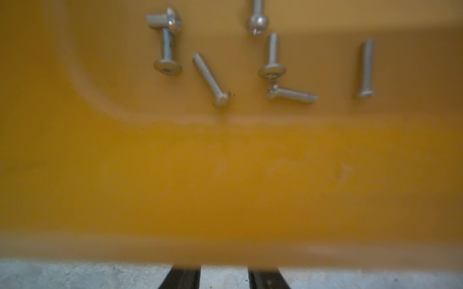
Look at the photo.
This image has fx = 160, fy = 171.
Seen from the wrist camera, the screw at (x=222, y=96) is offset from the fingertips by 0.2 cm to the left.
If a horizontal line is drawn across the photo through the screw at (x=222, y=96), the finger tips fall below it.
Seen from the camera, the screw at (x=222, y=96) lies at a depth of 7.1 cm.
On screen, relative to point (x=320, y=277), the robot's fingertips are higher.
